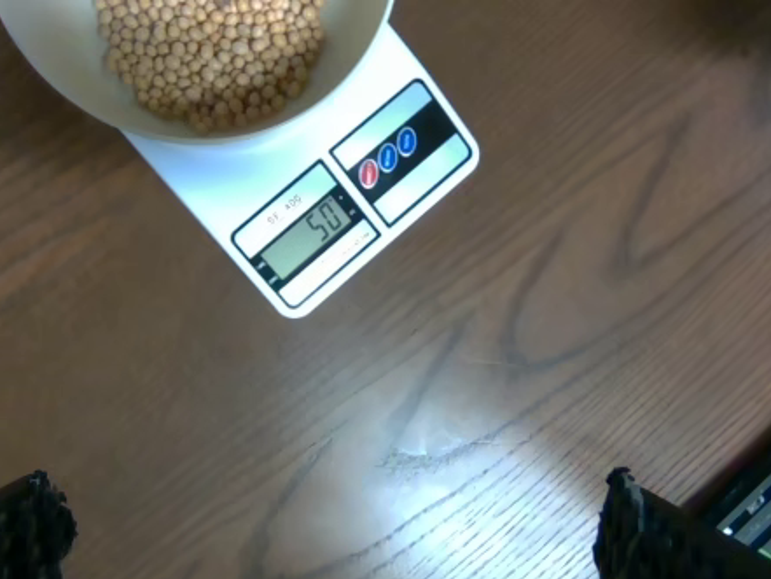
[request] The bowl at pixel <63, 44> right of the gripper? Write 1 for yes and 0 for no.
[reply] 0
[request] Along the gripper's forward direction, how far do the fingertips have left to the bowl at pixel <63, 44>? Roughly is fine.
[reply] Still 21 cm.
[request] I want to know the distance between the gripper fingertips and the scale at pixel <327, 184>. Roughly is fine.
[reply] That's about 25 cm.
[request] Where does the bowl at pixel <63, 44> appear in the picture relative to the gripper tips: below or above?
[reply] In the picture, the bowl at pixel <63, 44> is above the gripper tips.
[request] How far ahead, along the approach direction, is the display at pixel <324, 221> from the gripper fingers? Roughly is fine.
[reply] 24 cm ahead.
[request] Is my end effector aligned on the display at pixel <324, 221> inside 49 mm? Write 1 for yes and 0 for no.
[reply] 1
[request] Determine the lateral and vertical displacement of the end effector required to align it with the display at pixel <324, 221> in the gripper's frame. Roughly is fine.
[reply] Move the gripper 1 cm to the left and 2 cm down.
